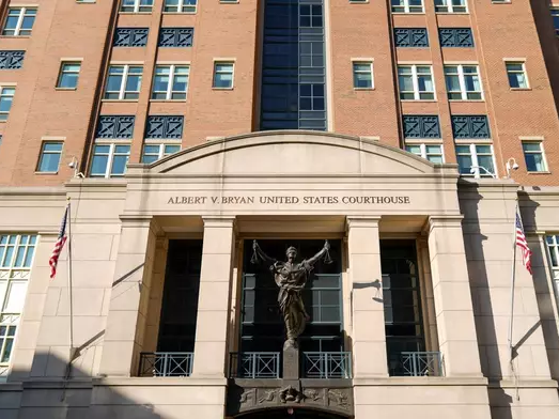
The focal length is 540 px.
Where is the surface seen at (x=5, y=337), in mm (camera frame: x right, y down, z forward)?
(-10039, 4691, 20335)

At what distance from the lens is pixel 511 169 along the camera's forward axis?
24733 millimetres

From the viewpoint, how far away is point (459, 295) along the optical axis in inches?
729

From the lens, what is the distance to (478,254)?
1982 cm

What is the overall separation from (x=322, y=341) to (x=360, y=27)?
16937mm

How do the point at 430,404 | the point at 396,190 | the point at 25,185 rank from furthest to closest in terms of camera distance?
the point at 25,185, the point at 396,190, the point at 430,404

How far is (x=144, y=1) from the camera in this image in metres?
30.2

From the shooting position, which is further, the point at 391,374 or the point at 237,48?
the point at 237,48

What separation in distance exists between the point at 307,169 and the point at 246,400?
8535mm

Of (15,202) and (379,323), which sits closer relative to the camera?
(379,323)

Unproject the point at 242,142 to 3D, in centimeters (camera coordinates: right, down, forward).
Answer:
(-143, -257, 2099)

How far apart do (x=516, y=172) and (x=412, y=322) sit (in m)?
9.33

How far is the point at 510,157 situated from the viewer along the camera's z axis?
25027mm

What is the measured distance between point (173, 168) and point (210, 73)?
8.51 metres

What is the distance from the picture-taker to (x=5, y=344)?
20.2 m

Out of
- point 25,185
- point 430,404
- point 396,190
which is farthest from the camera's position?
point 25,185

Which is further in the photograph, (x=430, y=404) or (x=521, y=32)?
(x=521, y=32)

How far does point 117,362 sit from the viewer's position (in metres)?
17.7

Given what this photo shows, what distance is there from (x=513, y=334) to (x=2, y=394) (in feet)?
58.1

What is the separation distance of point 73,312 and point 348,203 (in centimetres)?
1046

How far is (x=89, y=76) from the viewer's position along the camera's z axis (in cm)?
2773

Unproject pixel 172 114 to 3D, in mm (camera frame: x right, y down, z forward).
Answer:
(-5222, -4631, 26803)

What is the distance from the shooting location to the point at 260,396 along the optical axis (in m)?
17.6
